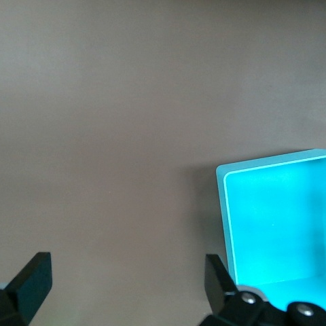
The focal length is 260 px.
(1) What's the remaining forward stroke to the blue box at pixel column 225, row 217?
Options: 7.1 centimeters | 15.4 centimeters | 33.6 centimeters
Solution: 33.6 centimeters
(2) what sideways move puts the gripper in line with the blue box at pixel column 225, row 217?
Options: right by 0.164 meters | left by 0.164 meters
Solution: right by 0.164 meters
